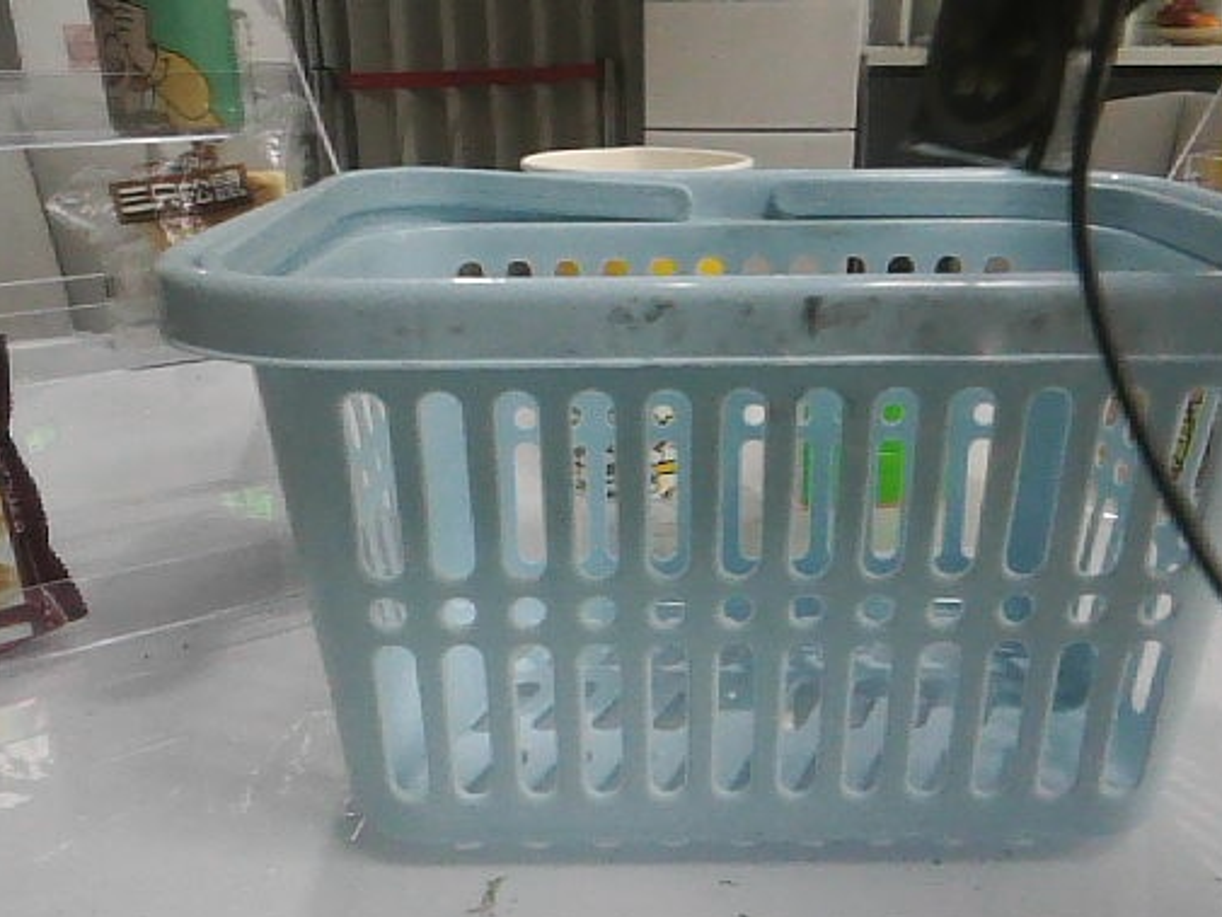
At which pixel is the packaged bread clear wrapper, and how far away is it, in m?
(112, 206), 0.546 m
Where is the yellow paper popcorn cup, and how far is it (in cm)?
(579, 163), 66.7 cm
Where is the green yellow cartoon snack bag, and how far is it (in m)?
(165, 66), 0.585 m
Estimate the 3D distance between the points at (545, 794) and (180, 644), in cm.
22.9
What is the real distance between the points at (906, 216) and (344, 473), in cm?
26.9
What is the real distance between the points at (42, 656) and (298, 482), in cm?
24.5
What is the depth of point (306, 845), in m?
0.38
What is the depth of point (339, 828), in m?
0.39
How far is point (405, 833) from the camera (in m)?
0.38
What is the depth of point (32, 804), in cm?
39.7
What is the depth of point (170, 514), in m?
0.64
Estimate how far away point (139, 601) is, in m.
0.54
